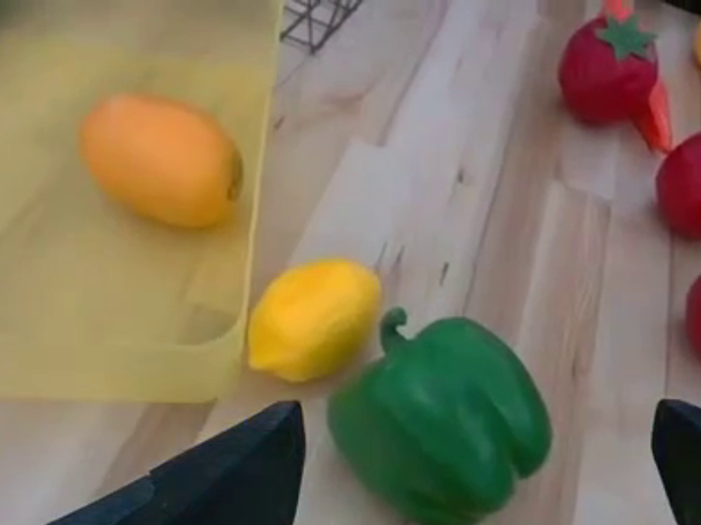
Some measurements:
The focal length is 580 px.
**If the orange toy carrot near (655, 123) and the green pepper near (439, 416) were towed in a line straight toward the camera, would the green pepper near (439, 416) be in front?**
yes

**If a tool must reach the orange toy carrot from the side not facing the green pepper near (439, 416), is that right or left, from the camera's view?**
right

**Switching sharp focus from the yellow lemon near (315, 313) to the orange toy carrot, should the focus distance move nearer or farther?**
farther

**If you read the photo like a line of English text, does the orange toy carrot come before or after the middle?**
after

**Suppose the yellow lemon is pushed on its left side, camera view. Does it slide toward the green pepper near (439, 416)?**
yes

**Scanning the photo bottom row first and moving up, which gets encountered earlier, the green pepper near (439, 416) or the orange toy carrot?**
the green pepper

